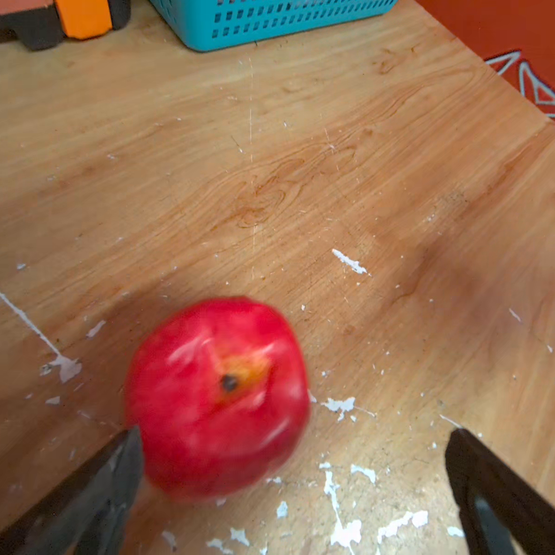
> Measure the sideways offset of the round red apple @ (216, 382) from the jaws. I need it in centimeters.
Left 3.1 cm.
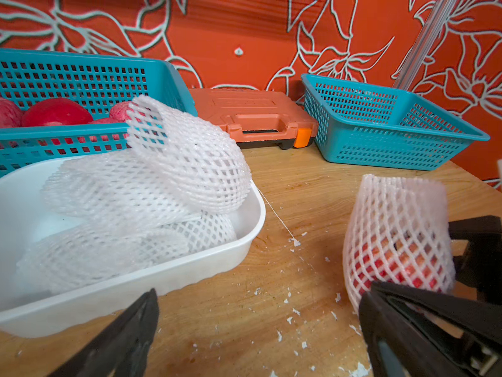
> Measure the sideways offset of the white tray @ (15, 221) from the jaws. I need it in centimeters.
Left 23.7 cm.
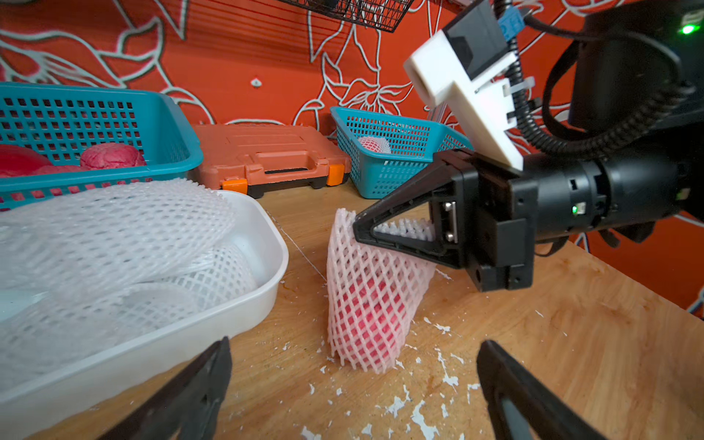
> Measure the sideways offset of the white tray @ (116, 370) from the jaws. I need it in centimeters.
Left 15.7 cm.
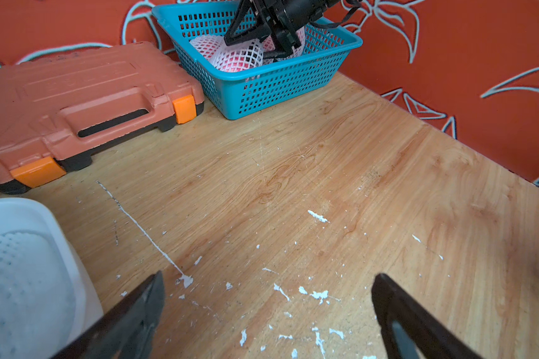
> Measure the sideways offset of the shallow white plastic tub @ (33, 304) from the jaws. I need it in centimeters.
Left 21.1 cm.
